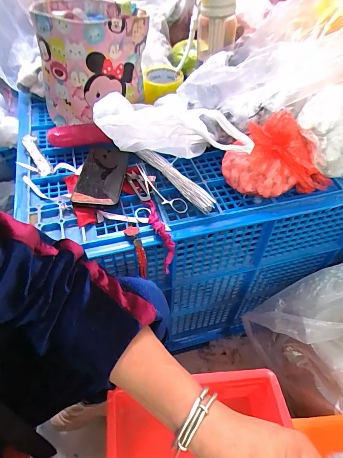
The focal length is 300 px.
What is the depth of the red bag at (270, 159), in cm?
49.1
